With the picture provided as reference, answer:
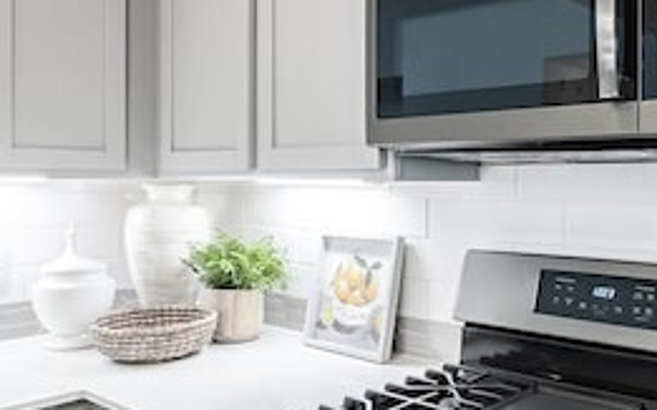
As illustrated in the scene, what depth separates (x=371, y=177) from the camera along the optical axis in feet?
5.33

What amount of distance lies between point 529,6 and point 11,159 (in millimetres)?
1413

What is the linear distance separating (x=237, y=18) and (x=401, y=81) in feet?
2.32

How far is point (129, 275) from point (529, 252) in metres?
1.50

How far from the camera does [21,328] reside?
2420mm

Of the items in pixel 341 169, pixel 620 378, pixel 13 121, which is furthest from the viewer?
pixel 13 121

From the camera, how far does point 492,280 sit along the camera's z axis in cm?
165

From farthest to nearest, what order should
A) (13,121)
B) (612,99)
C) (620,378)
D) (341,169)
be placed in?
(13,121), (341,169), (620,378), (612,99)

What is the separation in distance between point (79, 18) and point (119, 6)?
117mm

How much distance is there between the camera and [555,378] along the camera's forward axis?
1.50 meters

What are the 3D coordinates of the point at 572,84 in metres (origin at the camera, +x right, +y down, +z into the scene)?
(0.38, -0.19, 1.12)

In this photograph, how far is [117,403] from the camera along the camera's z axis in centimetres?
170

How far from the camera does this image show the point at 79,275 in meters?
2.18

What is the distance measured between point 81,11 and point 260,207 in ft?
2.34

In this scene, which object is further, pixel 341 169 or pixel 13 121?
pixel 13 121

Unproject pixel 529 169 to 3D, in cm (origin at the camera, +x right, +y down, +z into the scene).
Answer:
(46, -8, 166)

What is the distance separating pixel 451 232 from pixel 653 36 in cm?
89

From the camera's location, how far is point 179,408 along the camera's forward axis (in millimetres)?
1611

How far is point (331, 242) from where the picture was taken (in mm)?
2118

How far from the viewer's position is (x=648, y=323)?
135cm

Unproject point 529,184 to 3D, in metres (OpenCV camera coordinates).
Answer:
(0.46, -0.05, 1.66)

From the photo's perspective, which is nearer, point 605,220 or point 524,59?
point 524,59

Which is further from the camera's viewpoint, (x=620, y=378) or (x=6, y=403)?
(x=6, y=403)
